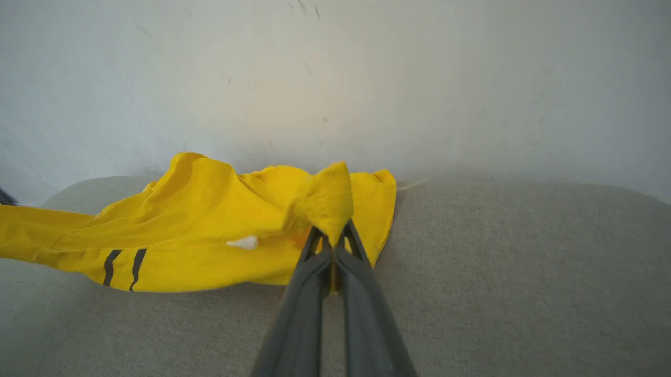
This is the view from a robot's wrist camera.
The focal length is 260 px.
Checking: how far is the surface at (141, 34) from my camera right now? Roughly is fine. Don't use digits.
=> Forty-one centimetres
Checking: how far is the surface at (283, 72) from my camera right now? Roughly is fine. Don't use digits.
=> Thirty-nine centimetres
Checking: how far is the surface at (279, 40) from my camera right now? Roughly is fine. Don't use digits.
=> Thirty-six centimetres
Checking: how far is the surface at (604, 183) from my camera right now? Roughly is fine. Don't use digits.
=> Thirty-nine centimetres
Checking: how far is the surface at (144, 319) from my camera right now? Roughly is fine. Don't use digits.
=> Twenty-five centimetres
Checking: how far is the surface at (506, 81) from my camera right now? Roughly is fine. Don't use digits.
=> Thirty-three centimetres
Distance of the surface at (144, 319) relative to the surface at (279, 40)? Roughly is fine. Don't use digits.
=> Thirty-seven centimetres
